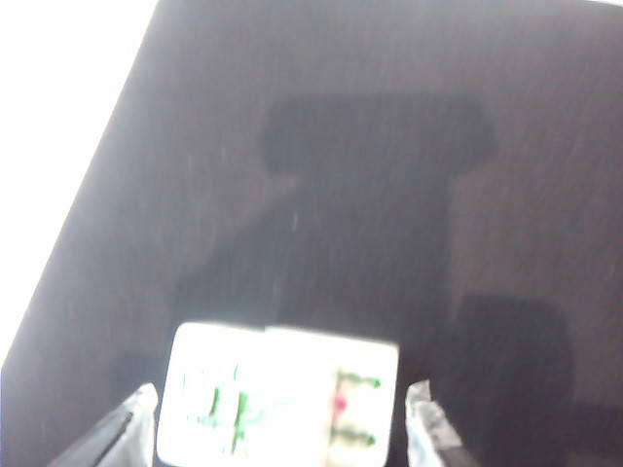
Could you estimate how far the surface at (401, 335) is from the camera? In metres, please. 0.153
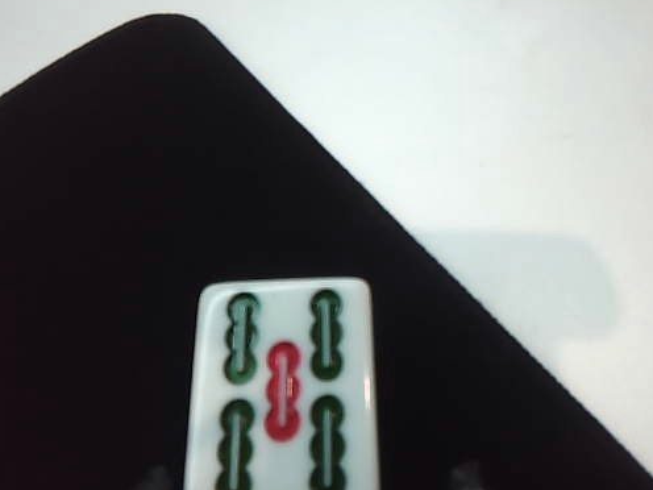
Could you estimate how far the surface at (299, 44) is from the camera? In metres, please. 0.176
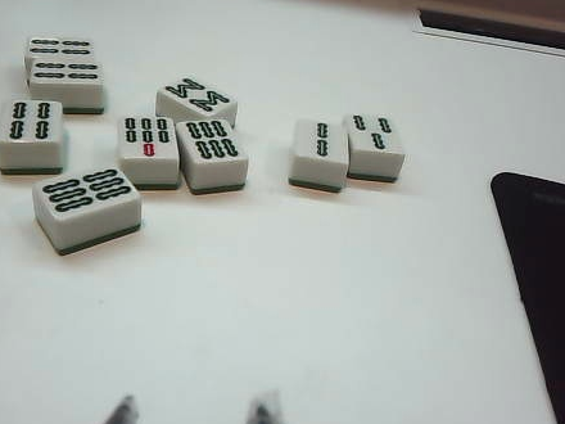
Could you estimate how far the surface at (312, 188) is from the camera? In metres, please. 0.350
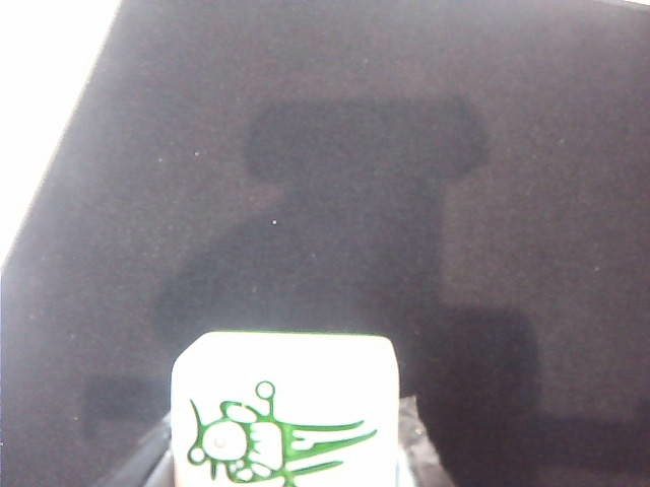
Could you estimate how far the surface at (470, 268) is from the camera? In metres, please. 0.152
